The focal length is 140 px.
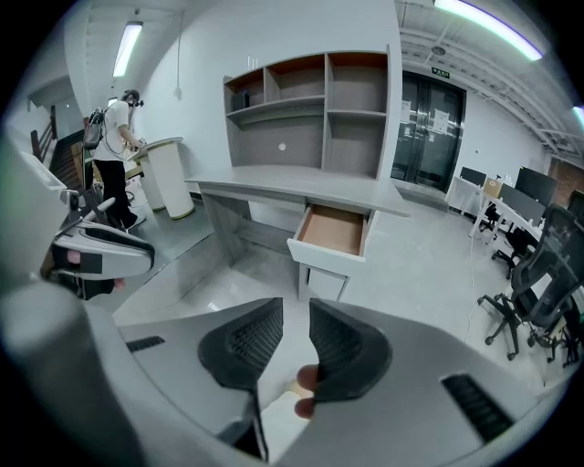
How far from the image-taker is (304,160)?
2.420 ft

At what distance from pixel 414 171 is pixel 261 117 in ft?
10.710

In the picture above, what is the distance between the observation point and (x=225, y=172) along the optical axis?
2.142 feet

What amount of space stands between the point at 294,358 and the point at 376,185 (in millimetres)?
860

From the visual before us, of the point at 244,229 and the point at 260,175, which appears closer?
the point at 260,175

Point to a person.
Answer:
(114, 159)

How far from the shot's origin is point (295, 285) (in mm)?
908

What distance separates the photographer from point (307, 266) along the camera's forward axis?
596 mm

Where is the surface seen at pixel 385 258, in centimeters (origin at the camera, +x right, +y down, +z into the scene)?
(79.3, 23.4, 107.4)

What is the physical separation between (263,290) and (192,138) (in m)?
1.551

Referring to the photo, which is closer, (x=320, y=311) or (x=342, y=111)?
(x=320, y=311)

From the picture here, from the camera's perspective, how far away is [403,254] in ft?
3.596

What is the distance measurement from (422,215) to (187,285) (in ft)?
9.947

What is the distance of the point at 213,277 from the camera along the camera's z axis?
3.059 feet

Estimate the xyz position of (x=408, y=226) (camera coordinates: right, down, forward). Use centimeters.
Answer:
(145.4, -6.8, 148.2)

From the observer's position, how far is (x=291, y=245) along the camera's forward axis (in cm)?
35.6

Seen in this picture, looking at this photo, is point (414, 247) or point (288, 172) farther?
point (414, 247)

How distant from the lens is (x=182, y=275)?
76.5 cm
